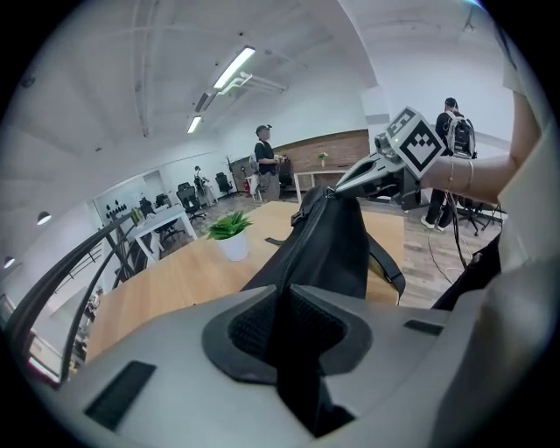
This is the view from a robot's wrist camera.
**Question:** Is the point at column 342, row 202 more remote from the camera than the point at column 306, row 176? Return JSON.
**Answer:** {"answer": false}

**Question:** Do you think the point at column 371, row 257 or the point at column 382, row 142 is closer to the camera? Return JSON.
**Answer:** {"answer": "point at column 382, row 142"}

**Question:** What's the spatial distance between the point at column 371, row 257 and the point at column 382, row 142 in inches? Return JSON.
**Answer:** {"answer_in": 10.2}

